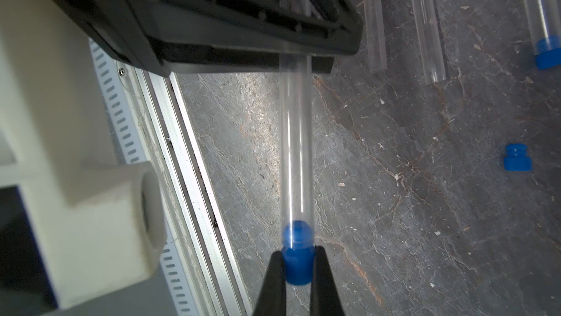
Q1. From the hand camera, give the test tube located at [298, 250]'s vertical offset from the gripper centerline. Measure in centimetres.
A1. Estimate: 1.3 centimetres up.

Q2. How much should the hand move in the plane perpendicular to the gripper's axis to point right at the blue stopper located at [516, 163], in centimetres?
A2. Move 18.4 centimetres to the right and 0.2 centimetres up to align with the blue stopper located at [516, 163].

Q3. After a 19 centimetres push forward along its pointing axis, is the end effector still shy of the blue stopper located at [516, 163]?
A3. No.

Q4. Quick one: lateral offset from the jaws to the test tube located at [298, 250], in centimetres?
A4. About 0.2 centimetres to the right, I think.

